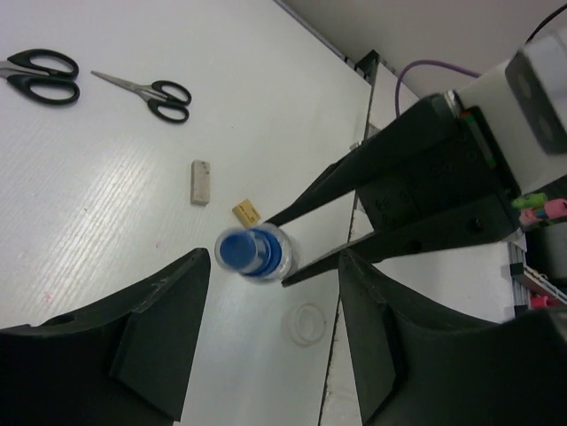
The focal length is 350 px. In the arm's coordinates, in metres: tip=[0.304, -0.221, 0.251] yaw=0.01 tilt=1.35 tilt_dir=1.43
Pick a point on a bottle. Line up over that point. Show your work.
Bottle: pixel (260, 252)
Spot straight below the gripper: (267, 258)
Error right in the image: about -0.005 m
Error up in the image: about 0.001 m
Image right, in the arm's axes = (cos(yaw), sin(yaw)) = (cos(0.01), sin(0.01)) = (1.000, 0.010)
Image up, in the arm's axes = (-sin(yaw), cos(yaw)) = (-0.010, 1.000)
Move = error right * image right + error up * image up = -0.005 * (1.000, 0.010) + 0.001 * (-0.010, 1.000) = (-0.005, 0.001) m
New position = tip + move = (0.304, -0.221) + (-0.005, 0.001) = (0.299, -0.220) m
Distance to move = sqrt((-0.005)^2 + 0.001^2) = 0.005 m
Lined up before moving (within 0.02 m)? 0.005 < 0.02, so yes
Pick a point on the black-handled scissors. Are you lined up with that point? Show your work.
Black-handled scissors: pixel (19, 70)
Spot straight below the gripper: (267, 258)
Error right in the image: about -0.157 m
Error up in the image: about 0.230 m
Image right, in the arm's axes = (cos(yaw), sin(yaw)) = (cos(0.01), sin(0.01)) = (1.000, 0.010)
Image up, in the arm's axes = (-sin(yaw), cos(yaw)) = (-0.010, 1.000)
Move = error right * image right + error up * image up = -0.157 * (1.000, 0.010) + 0.230 * (-0.010, 1.000) = (-0.159, 0.228) m
New position = tip + move = (0.304, -0.221) + (-0.159, 0.228) = (0.145, 0.007) m
Distance to move = sqrt((-0.159)^2 + 0.228^2) = 0.278 m
Lined up (within 0.02 m)? 0.278 >= 0.02, so no
